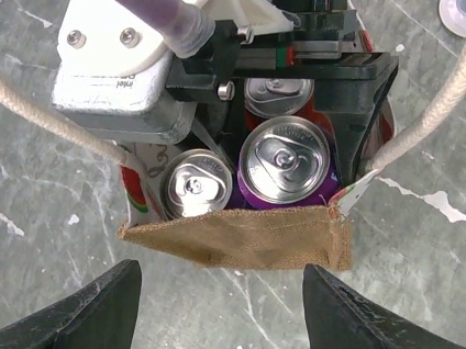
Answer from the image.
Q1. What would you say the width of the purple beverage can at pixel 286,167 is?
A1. Maybe 5.3 centimetres.

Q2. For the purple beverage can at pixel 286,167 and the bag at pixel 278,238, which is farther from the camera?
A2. I think the bag.

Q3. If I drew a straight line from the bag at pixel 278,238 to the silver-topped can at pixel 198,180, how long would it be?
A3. It's about 6.8 centimetres.

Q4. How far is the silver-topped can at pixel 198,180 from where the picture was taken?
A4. I'd estimate 29.6 centimetres.

